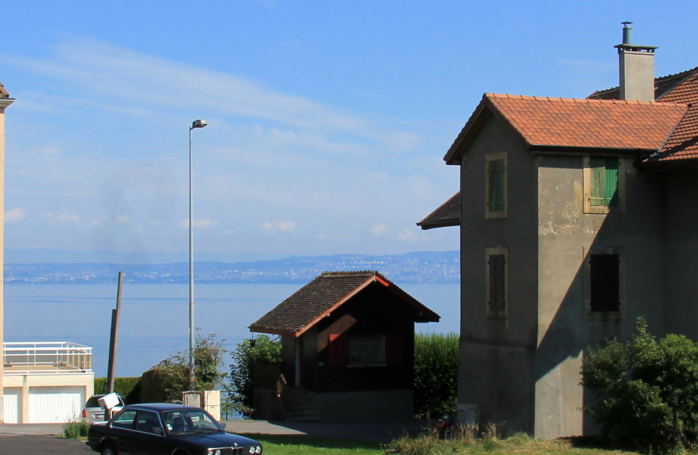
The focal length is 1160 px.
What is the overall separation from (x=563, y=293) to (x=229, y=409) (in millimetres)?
20241

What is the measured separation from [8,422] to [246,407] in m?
12.7

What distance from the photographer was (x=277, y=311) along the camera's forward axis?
154ft

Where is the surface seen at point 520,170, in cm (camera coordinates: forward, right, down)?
(3298, 484, -162)

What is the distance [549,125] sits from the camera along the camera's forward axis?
32742 mm

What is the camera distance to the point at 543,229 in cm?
3199

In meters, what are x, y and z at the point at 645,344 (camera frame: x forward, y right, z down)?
(28.89, 7.36, 2.92)

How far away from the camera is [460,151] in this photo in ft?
120

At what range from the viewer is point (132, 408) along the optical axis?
24.9m

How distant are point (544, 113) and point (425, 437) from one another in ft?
32.2

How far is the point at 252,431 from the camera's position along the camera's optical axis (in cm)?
3688

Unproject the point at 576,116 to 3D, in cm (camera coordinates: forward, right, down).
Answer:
(3345, 652, -316)

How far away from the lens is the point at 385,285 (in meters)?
42.8

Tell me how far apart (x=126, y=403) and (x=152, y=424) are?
26854 mm

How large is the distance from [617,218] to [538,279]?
3.05 m

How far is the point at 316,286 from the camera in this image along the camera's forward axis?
46662mm

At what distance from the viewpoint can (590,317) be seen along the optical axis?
32620 mm

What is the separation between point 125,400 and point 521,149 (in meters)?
23.2
